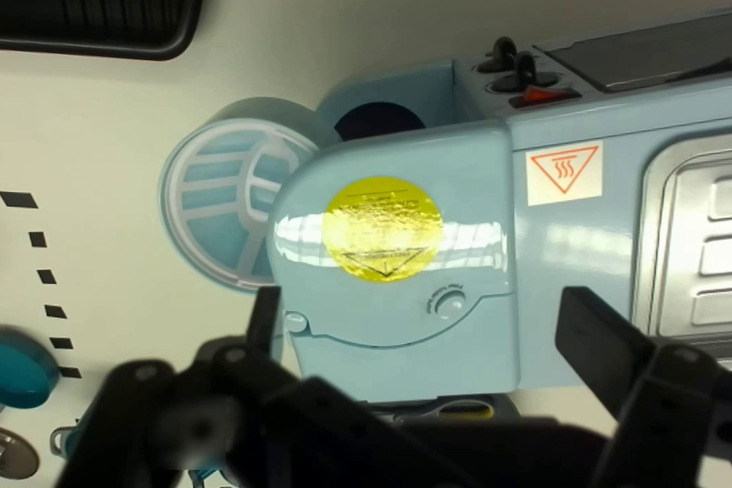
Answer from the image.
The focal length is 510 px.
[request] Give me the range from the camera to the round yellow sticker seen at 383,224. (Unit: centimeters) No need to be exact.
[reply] roughly 28 centimeters
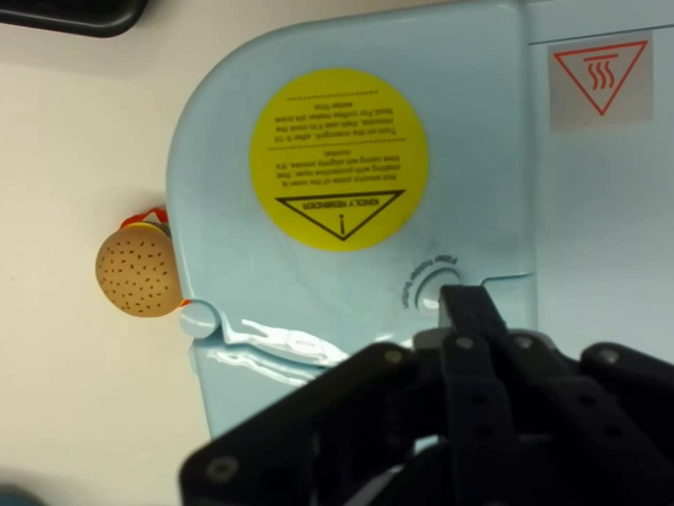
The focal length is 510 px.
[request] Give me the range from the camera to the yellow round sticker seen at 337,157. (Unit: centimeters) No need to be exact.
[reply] roughly 18 centimeters
